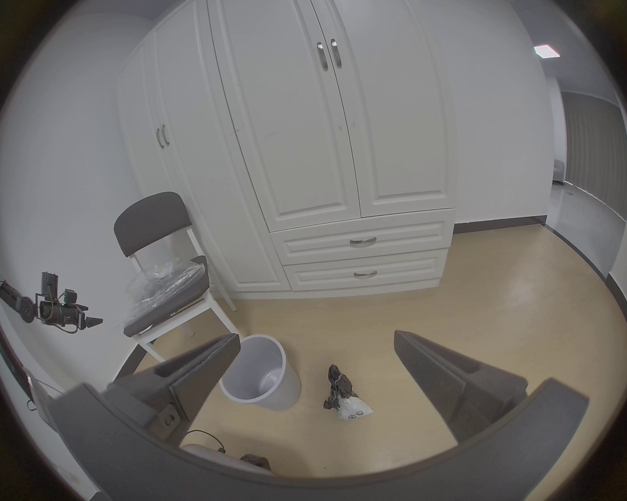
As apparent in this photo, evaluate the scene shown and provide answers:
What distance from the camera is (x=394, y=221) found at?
62.1 centimetres

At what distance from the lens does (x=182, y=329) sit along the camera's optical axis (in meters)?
0.901

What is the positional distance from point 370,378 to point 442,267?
59.2 cm

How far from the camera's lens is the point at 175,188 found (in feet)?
2.225

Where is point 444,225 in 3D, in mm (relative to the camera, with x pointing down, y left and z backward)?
(-105, -538, -586)

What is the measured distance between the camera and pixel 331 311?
845mm

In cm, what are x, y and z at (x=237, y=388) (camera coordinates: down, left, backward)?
(45.0, 24.7, -42.9)

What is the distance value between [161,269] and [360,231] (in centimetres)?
87.9

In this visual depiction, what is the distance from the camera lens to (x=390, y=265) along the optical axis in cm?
73.6

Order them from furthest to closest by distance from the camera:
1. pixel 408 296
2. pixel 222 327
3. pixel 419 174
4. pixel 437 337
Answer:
pixel 222 327 > pixel 408 296 > pixel 437 337 > pixel 419 174

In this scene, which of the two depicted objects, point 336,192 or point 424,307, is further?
point 424,307

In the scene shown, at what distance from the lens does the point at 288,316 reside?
2.866 feet

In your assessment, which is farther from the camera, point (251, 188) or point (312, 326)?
point (312, 326)

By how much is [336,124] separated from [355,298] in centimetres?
79.6

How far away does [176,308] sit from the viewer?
1.445 feet

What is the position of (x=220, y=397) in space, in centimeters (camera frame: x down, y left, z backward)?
(62.5, 39.9, -52.5)

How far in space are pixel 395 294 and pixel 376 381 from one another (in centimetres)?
46.0

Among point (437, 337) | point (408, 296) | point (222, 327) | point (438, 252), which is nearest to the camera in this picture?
point (437, 337)

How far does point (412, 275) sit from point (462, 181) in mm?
856

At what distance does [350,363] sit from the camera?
58.7 cm

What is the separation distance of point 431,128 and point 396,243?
45.8 centimetres

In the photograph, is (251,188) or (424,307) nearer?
(251,188)

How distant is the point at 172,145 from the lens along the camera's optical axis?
56.1 cm
